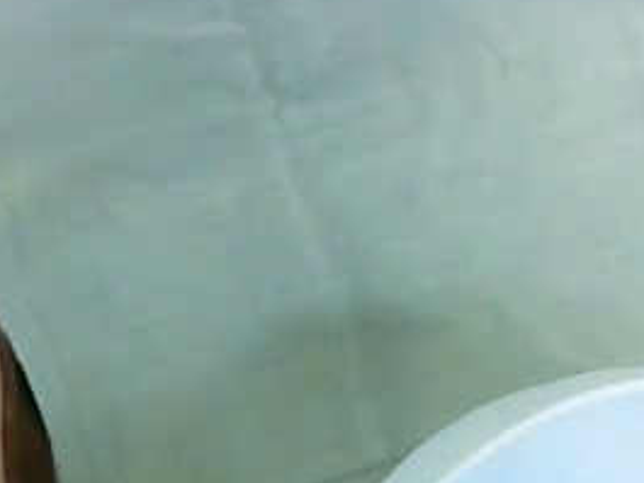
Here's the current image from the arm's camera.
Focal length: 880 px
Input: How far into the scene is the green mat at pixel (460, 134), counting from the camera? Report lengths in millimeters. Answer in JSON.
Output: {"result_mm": 241}
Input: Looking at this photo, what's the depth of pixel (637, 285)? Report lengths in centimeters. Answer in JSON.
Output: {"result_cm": 26}
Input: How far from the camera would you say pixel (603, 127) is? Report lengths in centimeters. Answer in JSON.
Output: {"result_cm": 25}
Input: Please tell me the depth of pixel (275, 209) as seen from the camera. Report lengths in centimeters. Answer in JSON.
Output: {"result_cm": 23}
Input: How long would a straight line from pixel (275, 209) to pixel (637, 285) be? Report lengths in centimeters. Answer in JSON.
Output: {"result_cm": 11}
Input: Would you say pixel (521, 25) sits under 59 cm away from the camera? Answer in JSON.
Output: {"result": true}
